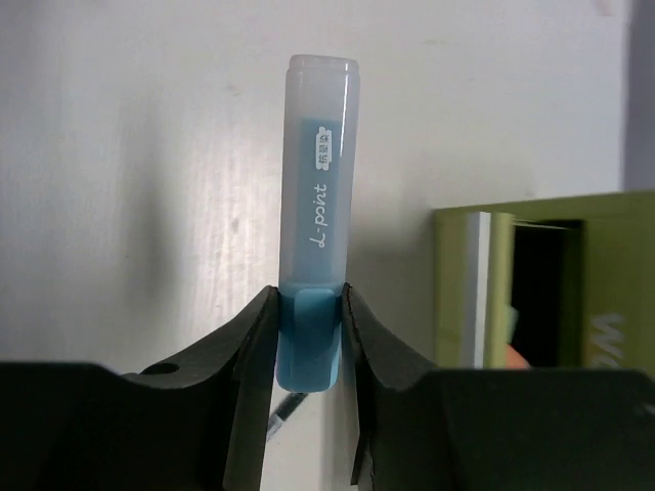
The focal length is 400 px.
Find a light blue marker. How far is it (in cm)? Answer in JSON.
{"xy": [321, 101], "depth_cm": 12.9}
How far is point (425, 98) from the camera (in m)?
0.37
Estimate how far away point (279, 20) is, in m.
0.31
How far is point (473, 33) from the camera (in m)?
0.40
